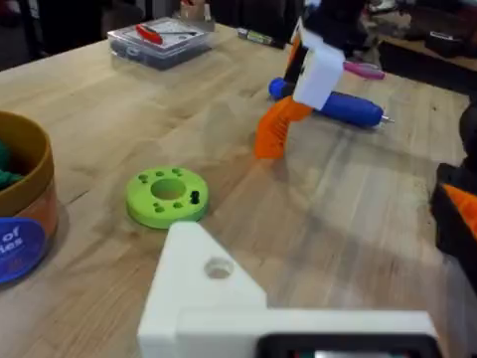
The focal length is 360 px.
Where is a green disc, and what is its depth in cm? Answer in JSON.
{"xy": [166, 190], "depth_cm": 41.0}
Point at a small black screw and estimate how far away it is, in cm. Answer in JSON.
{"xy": [195, 193], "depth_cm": 38.3}
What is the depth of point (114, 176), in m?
0.427
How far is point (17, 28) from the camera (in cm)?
287.6
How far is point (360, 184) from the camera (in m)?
0.495
